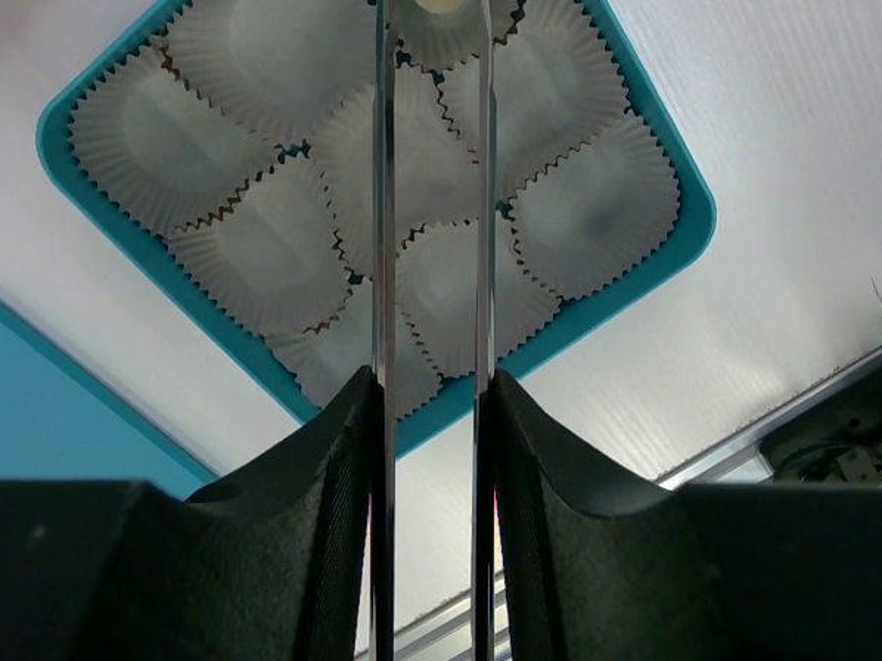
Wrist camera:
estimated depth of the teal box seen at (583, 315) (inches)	9.7
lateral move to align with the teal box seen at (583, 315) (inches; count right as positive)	2.5
